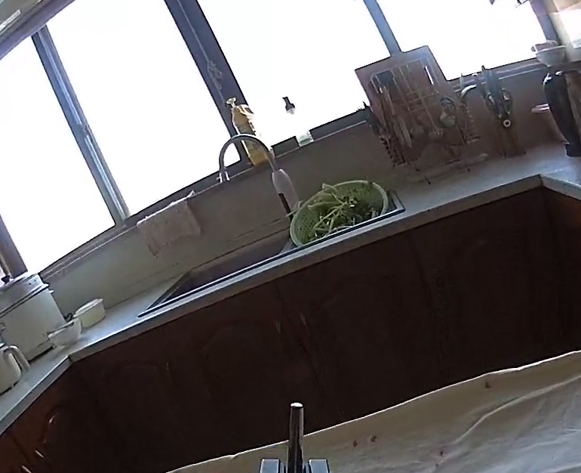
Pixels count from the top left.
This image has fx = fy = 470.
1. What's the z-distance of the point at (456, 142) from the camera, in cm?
Approximately 137.4 cm.
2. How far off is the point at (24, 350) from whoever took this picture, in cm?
Somewhere near 144.5 cm.
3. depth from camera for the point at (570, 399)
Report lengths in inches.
The camera is 13.1 in from the point at (570, 399).
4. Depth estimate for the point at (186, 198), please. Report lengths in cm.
Somewhere near 171.1 cm.
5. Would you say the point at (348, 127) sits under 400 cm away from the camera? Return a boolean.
True
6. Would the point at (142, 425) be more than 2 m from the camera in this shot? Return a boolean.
False
